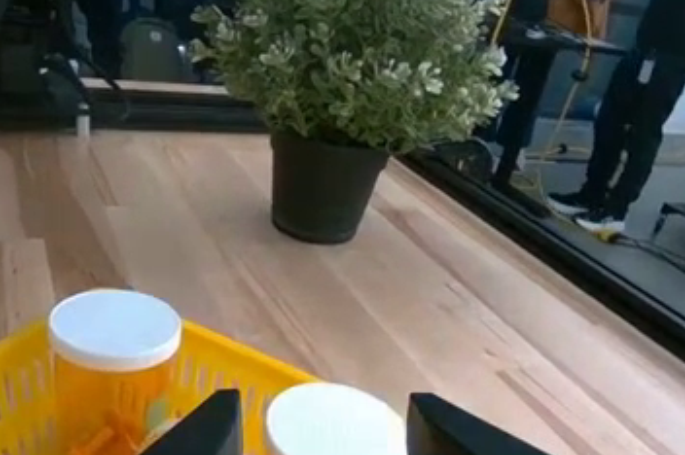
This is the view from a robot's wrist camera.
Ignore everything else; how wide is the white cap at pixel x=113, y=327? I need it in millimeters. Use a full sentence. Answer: A gripper closing on the white cap at pixel x=113, y=327 needs an opening of about 43 millimeters.
